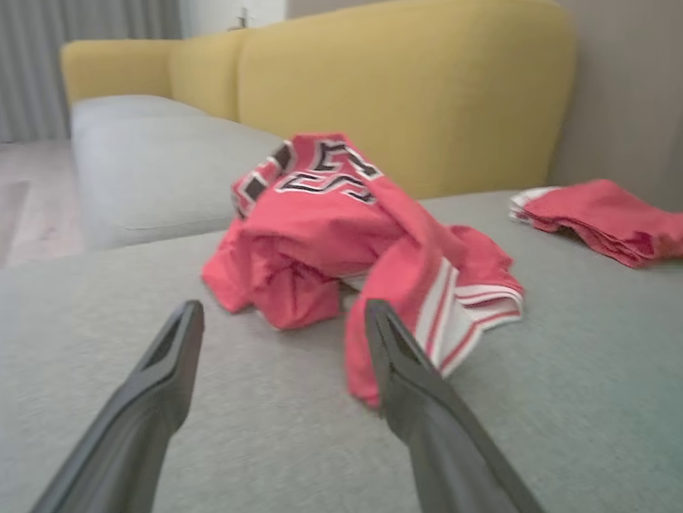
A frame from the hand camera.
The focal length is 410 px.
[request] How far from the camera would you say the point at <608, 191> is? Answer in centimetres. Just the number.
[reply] 47.7
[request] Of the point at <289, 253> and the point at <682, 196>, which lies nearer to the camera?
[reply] point at <289, 253>
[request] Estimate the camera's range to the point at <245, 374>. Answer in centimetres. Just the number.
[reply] 22.6
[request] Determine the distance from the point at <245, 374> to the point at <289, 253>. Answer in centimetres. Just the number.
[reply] 7.6
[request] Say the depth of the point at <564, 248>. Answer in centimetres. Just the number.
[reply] 43.9
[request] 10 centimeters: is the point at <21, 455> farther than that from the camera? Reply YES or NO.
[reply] YES
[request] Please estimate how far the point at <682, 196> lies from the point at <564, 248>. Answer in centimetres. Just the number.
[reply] 64.1
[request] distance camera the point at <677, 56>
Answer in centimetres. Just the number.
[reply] 74.0
